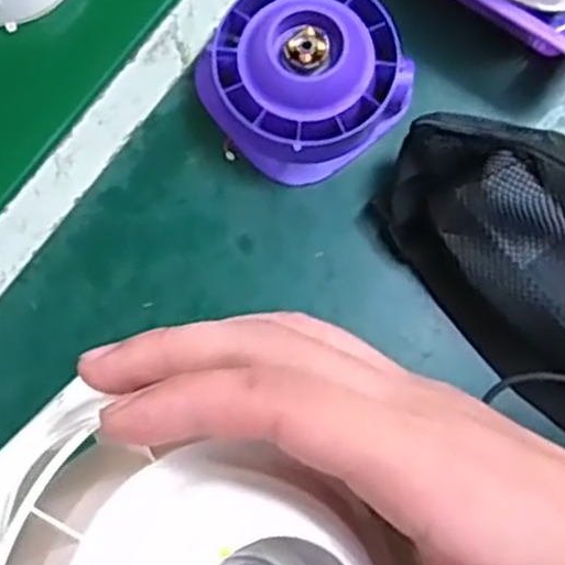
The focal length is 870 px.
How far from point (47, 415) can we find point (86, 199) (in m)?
0.37

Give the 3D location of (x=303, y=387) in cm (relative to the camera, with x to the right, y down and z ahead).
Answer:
(0.4, 2.4, 20.4)

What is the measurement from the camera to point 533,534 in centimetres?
20.1

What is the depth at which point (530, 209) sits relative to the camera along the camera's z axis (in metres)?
0.56

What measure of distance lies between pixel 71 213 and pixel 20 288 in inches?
2.48

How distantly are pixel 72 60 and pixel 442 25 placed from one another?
0.29 meters

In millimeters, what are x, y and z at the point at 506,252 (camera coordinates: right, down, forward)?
(143, -21, 565)

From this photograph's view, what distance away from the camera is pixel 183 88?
627 mm

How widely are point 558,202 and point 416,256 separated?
0.10 metres

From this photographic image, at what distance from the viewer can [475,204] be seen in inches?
22.33

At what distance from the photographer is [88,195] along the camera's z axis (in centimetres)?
61.3

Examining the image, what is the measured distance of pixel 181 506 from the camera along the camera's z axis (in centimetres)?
22.0

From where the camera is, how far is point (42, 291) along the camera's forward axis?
601 mm

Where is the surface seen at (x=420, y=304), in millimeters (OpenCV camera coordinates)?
(94, 13, 606)

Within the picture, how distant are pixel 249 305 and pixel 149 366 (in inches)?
14.86

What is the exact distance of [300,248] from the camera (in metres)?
0.61

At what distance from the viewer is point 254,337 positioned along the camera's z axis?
8.86 inches

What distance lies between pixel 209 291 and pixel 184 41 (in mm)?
190
